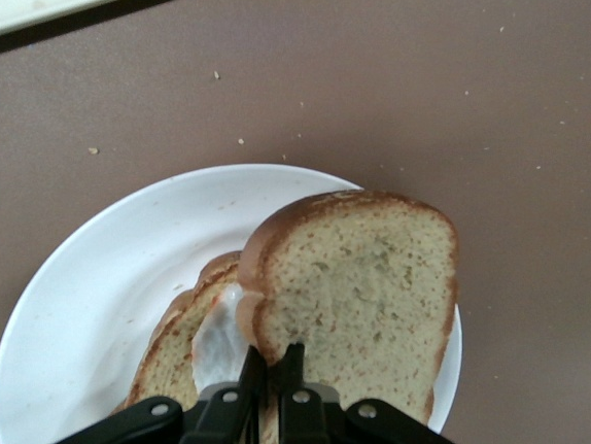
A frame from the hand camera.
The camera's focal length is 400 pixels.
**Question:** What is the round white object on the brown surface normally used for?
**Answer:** Serving food

**Question:** Compute the norm of the vector from the point at (64, 321) to the plate located at (107, 295). Use centimetres.
**Answer:** Close to 2.0 cm.

**Question:** How much farther from the camera is the table located at (486, 109) than the plate located at (107, 295) (centimetres)?
**Answer:** Looks like 4.3 cm.

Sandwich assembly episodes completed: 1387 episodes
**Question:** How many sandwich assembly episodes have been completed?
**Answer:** 1387 episodes have been completed.

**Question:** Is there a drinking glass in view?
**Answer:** No, there is no drinking glass in view.

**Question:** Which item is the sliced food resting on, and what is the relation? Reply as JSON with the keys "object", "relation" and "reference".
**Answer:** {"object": "bread", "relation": "on", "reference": "plate"}

